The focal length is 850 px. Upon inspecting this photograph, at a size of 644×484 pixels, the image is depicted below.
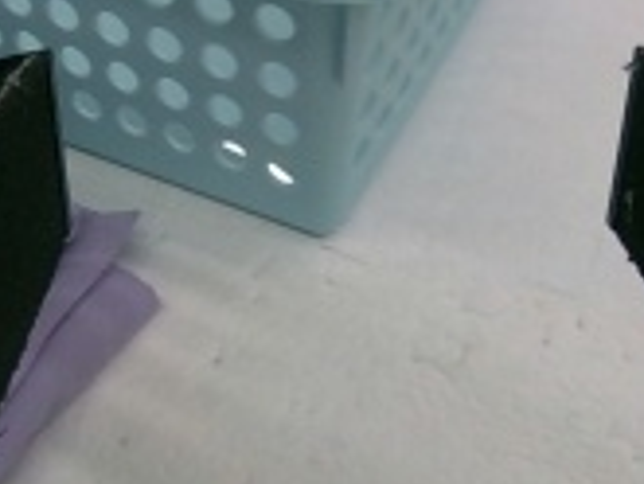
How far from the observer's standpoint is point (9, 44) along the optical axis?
0.716 feet

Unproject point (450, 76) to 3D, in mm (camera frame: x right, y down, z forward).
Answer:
(42, -54, 276)

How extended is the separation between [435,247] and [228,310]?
0.189 ft

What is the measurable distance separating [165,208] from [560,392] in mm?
112

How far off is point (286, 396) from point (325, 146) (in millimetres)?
58

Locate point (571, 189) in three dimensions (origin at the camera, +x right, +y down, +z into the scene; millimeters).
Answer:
(70, -15, 244)

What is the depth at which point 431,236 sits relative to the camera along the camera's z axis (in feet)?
0.757

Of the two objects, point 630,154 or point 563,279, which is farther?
point 563,279

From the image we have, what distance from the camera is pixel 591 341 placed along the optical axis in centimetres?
21.0

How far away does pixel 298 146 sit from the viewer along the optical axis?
0.202 m

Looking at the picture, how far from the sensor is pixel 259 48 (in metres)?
0.182

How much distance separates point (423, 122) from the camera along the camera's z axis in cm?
26.0

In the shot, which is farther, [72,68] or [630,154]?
[72,68]

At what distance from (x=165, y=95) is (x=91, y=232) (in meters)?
0.040

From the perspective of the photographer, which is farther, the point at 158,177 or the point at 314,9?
the point at 158,177

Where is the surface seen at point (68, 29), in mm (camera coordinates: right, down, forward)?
(-63, -53, 203)

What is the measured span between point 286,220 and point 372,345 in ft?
0.140

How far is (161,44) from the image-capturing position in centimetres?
19.4

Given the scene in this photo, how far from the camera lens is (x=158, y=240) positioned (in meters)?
0.227

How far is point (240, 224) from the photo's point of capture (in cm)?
23.1

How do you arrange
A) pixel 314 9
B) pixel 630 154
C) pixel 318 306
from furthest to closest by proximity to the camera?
pixel 318 306 > pixel 314 9 > pixel 630 154

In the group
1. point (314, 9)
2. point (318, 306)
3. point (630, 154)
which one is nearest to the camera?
point (630, 154)

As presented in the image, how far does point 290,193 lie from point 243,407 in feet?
0.183
